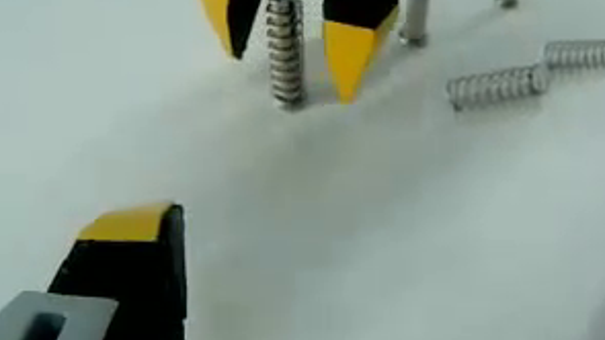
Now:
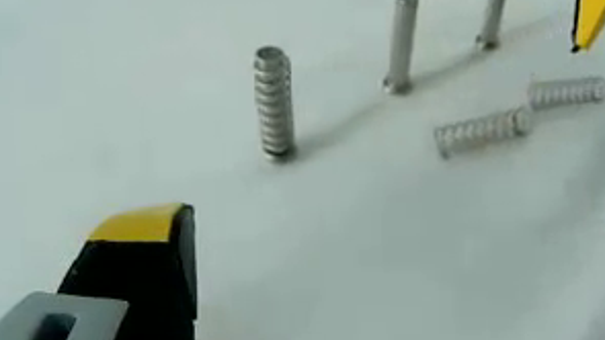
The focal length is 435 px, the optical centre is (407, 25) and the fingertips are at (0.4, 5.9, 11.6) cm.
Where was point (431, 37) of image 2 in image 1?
out of view
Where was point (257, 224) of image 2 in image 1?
[264, 176]
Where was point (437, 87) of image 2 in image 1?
[453, 40]
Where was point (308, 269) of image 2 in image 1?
[313, 220]
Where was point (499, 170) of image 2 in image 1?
[512, 129]
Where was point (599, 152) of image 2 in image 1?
out of view
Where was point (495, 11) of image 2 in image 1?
out of view
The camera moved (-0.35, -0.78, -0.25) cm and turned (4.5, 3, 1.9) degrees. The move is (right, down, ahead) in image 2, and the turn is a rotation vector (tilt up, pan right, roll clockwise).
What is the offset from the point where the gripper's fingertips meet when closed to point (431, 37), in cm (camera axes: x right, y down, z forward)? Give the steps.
In image 1: out of view, so can't triangulate
Estimated depth ~ 30.8 cm
Right of the camera = (x - centre x) * depth / focal length = (431 - 407) * 30.8 / 435 = 1.7 cm
Down from the camera = (y - centre y) * depth / focal length = (37 - 25) * 30.8 / 435 = 0.8 cm
From the fingertips = (right, down, depth) - fingertips = (1.7, 0.8, 30.8) - (0.4, 5.9, 11.6) = (1.3, -5.1, 19.2) cm
Between the fingers? no
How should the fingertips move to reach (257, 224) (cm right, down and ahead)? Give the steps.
In image 1: (264, 176)
Lens distortion: too large to triangulate
Estimated depth ~ 16.4 cm
Right of the camera ~ -6.4 cm
Down from the camera ~ 8.5 cm
From the fingertips = (right, down, depth) - fingertips = (-6.4, 8.5, 16.4) - (0.4, 5.9, 11.6) = (-6.8, 2.6, 4.8) cm
Between the fingers? no
